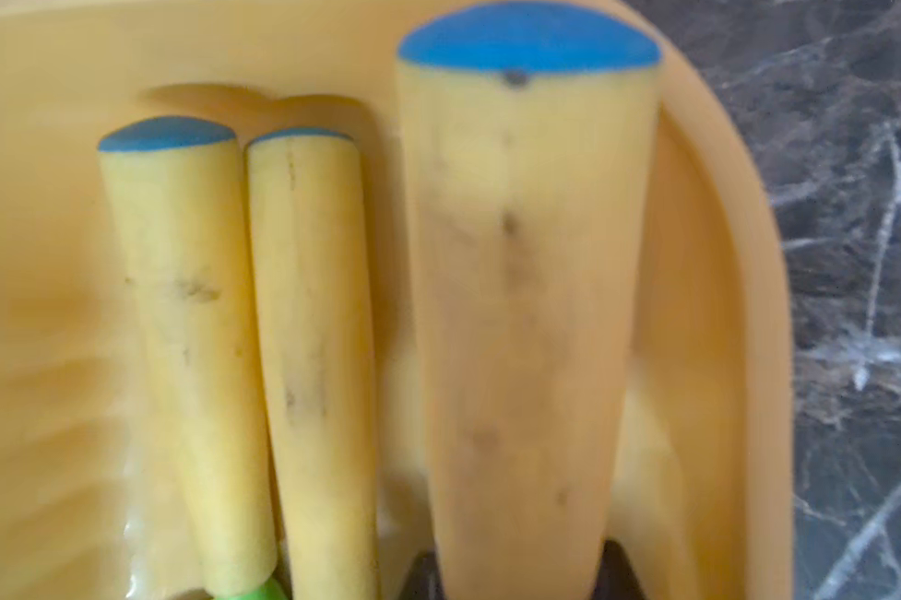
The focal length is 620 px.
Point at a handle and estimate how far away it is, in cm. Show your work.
Location: (172, 161)
Opposite edges: (162, 118), (264, 582)
Size in the image = sqrt((264 - 162)^2 + (582 - 118)^2) = 475 px
Real size ≈ 9.8 cm
Distance from the camera = focal length * real size / size in the image = 620 * 9.8 / 475 = 12.8 cm
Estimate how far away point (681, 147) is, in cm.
8.2
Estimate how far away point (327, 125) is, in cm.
13.9
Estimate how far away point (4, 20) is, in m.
0.10
